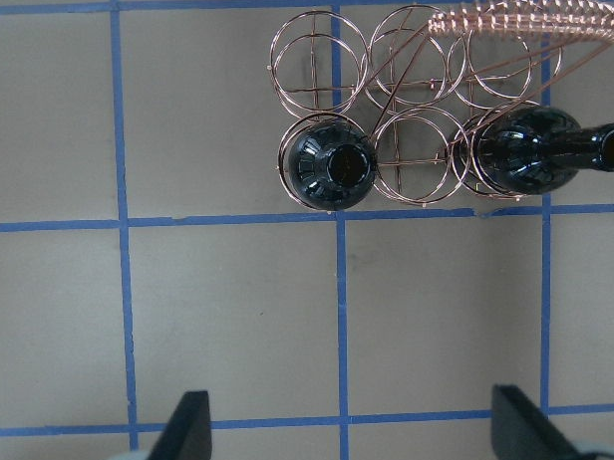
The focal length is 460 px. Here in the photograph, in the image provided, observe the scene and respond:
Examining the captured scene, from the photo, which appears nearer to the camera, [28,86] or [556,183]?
[556,183]

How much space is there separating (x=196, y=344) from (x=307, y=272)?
0.152 metres

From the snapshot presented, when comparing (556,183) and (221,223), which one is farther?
(221,223)

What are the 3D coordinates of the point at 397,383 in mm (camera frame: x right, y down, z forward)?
(105, 180, 538)

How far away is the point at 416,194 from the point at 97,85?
375 mm

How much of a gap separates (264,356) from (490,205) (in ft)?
1.027

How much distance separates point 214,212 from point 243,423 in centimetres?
24.9

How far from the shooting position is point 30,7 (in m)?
0.504

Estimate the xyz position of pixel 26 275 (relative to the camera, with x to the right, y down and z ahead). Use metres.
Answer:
(-0.317, 0.051, 0.526)

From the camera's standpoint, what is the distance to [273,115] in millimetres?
515

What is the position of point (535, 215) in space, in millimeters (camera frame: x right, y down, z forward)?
(264, -17, 525)

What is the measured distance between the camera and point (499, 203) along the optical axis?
52.3 centimetres

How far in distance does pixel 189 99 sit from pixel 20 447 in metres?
0.450

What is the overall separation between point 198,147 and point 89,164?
0.123m

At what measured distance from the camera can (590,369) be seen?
0.539 m

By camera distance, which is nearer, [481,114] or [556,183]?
[556,183]

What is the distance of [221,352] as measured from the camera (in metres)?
0.534

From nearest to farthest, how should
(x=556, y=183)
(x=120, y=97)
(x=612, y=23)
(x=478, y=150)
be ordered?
1. (x=612, y=23)
2. (x=556, y=183)
3. (x=478, y=150)
4. (x=120, y=97)

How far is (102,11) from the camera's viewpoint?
50.4cm

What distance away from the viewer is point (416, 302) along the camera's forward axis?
0.531 metres

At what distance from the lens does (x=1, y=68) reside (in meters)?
0.508

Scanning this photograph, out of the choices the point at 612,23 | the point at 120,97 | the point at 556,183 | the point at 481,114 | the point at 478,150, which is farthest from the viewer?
the point at 120,97

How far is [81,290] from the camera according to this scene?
1.733ft
